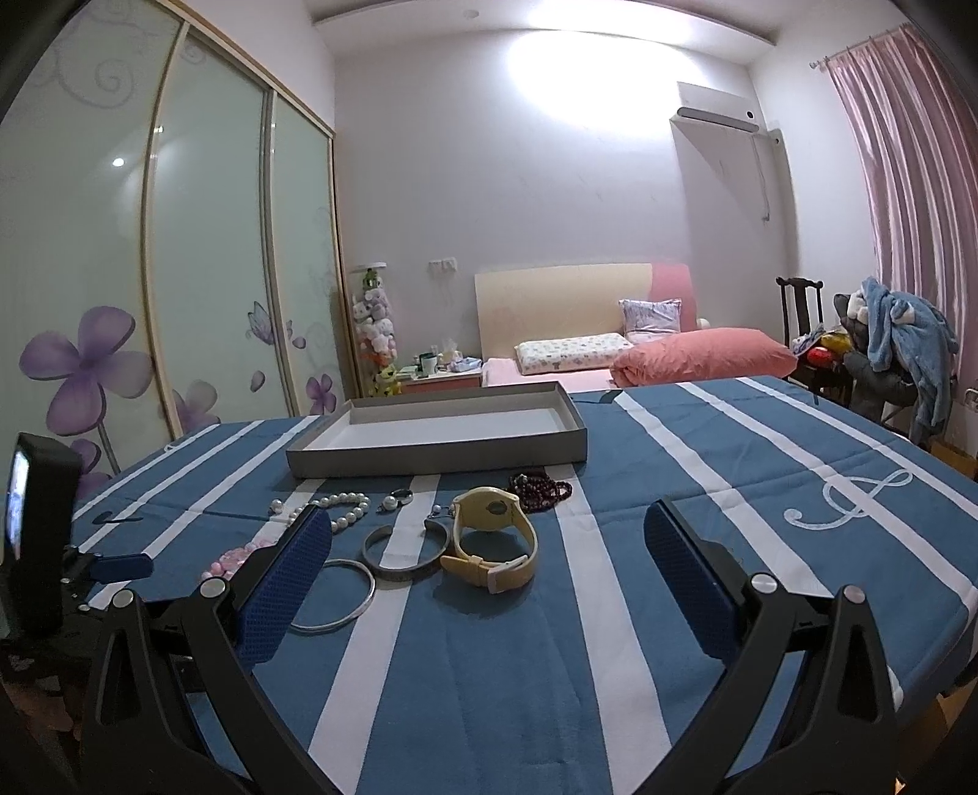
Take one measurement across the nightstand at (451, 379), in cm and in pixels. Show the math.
True size ≈ 47.8 cm
Endpoints: (400, 384), (480, 377)
Size in pixels = √((480 − 400)² + (384 − 377)²) = 80 px
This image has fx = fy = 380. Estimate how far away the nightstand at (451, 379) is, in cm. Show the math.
Distance from the camera = focal length × true size / size in pixels = 380 × 47.8 / 80 = 227.1 cm
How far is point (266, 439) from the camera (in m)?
0.529
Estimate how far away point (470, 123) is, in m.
2.077
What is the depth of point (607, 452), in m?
0.380
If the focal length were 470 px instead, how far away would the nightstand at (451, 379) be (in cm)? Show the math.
Distance from the camera = focal length × true size / size in pixels = 470 × 47.8 / 80 = 280.8 cm
